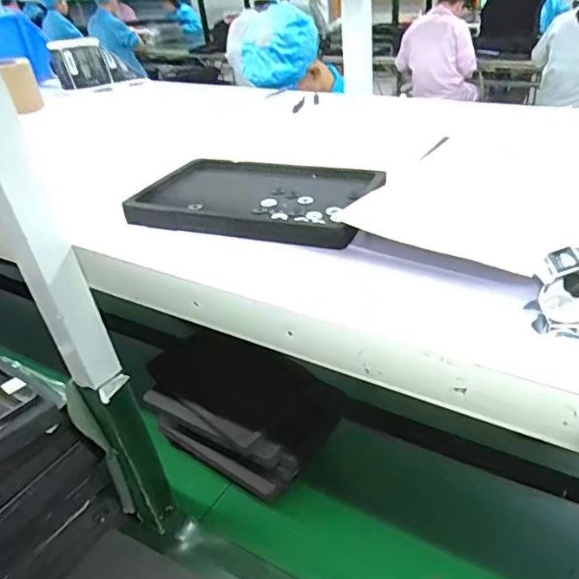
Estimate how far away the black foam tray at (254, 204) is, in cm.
54.5
